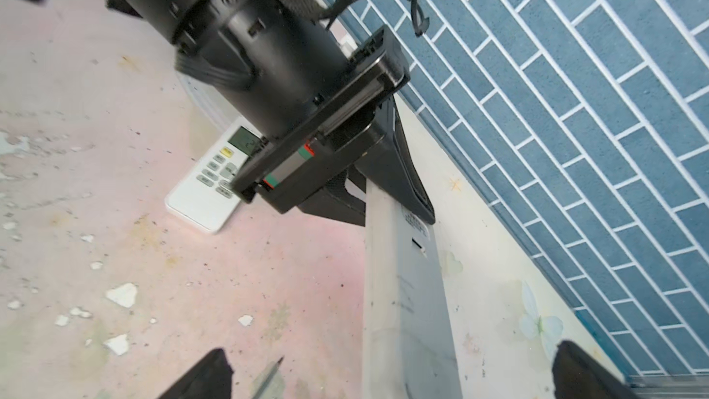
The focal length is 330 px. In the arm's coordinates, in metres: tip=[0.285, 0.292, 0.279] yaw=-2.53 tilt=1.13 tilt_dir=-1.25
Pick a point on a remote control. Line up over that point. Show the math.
Remote control: pixel (203, 199)
Going straight down, the gripper lands at: (226, 393)
Error right in the picture ~ -0.062 m
Error up in the picture ~ 0.150 m
Picture right, in the arm's axes = (cos(yaw), sin(yaw)) = (cos(-2.53), sin(-2.53)) = (-0.819, -0.574)
Picture up, in the arm's axes = (-sin(yaw), cos(yaw)) = (0.574, -0.819)
Move = error right * picture right + error up * picture up = -0.062 * (-0.819, -0.574) + 0.150 * (0.574, -0.819) = (0.137, -0.087) m
Goal = tip + move = (0.285, 0.292) + (0.137, -0.087) = (0.422, 0.205) m
Length of the move = sqrt(0.137**2 + (-0.087)**2) = 0.162 m
Lined up before moving (within 0.02 m)? 0.162 >= 0.02, so no
